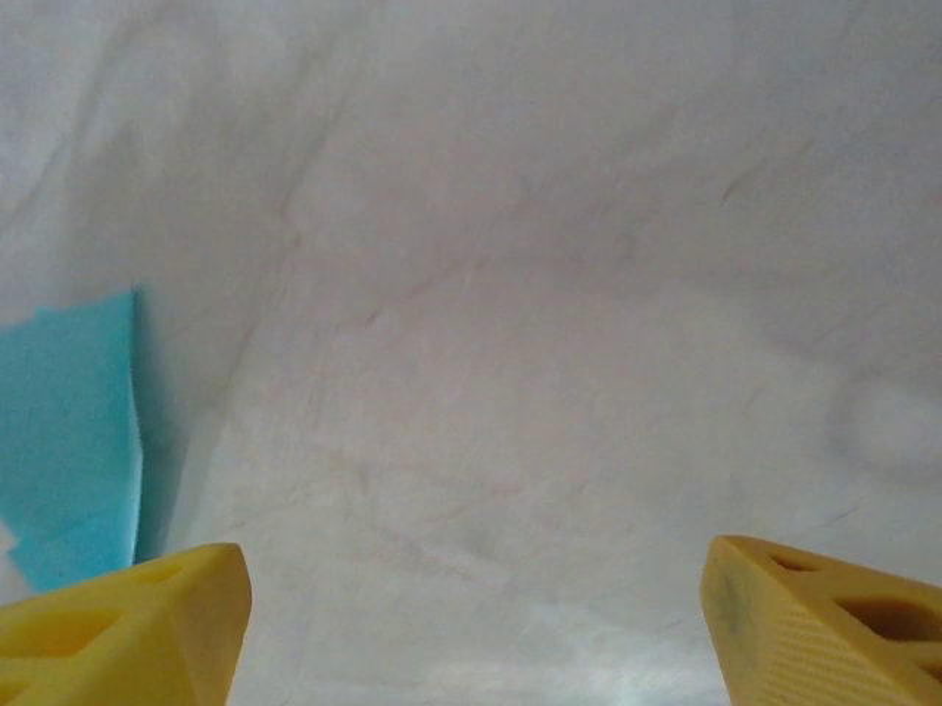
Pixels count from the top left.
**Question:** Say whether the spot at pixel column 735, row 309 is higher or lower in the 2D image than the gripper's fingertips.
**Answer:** higher

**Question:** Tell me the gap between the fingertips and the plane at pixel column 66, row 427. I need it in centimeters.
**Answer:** 27.9

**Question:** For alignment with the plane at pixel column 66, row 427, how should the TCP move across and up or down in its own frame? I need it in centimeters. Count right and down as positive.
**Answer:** (-20.2, 8.7)

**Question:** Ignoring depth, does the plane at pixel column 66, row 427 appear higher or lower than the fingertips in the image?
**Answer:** higher

